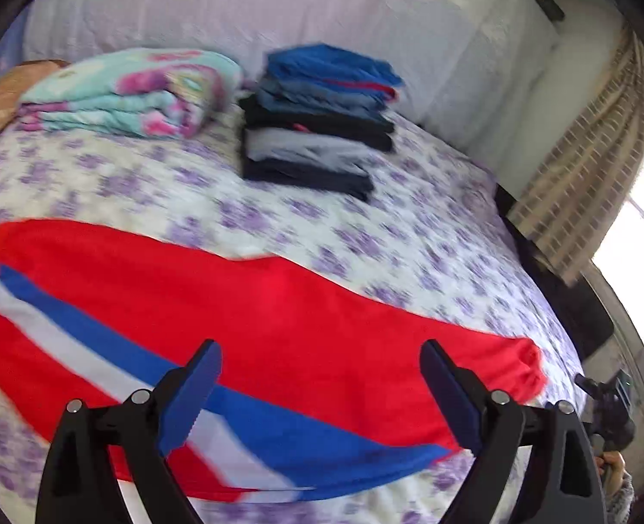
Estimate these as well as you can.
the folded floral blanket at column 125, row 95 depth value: 27.2 cm
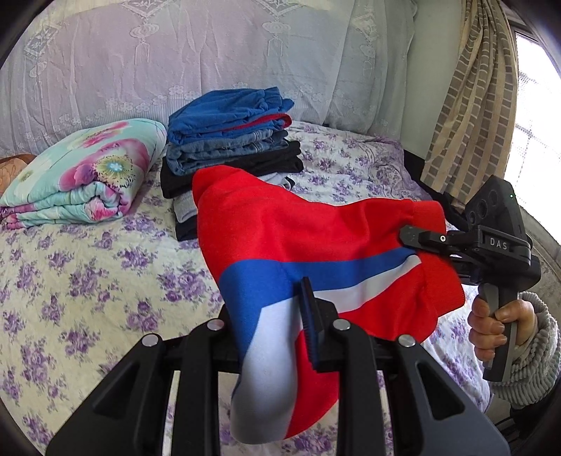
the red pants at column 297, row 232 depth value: 14.8 cm
